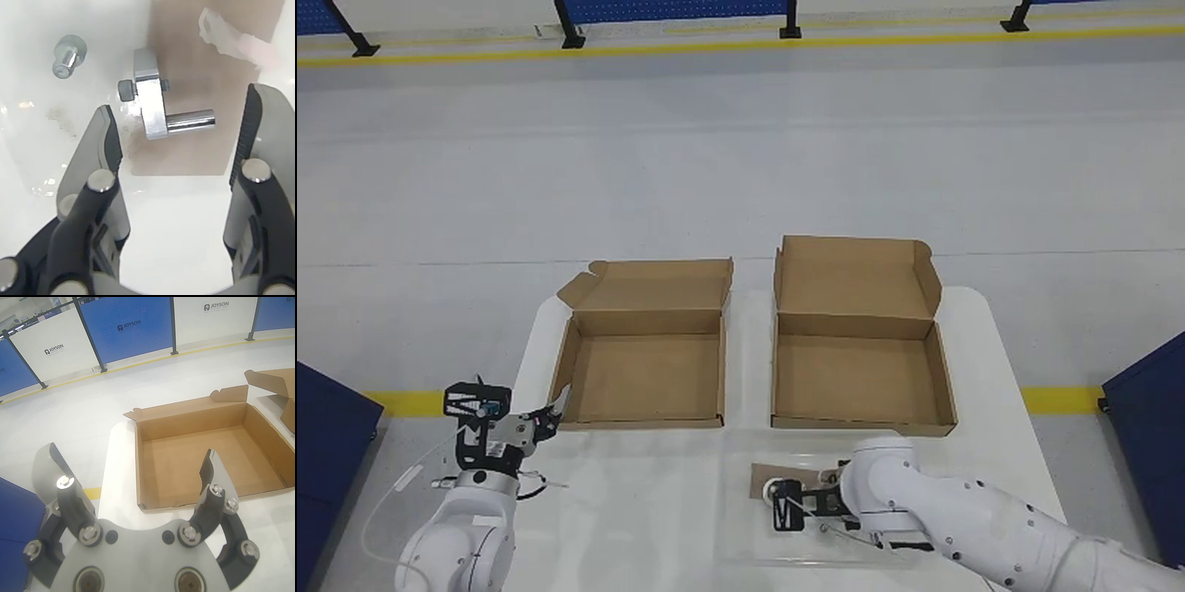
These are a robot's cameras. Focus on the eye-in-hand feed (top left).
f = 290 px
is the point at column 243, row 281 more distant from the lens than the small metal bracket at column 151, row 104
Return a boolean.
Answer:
False
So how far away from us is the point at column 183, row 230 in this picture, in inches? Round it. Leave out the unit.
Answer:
10
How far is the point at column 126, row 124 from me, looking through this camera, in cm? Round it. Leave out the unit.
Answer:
16
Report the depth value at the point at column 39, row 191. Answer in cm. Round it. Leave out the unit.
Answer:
20
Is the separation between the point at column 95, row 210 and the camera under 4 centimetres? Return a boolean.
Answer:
False
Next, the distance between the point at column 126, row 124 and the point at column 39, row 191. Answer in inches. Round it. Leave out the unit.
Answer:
3
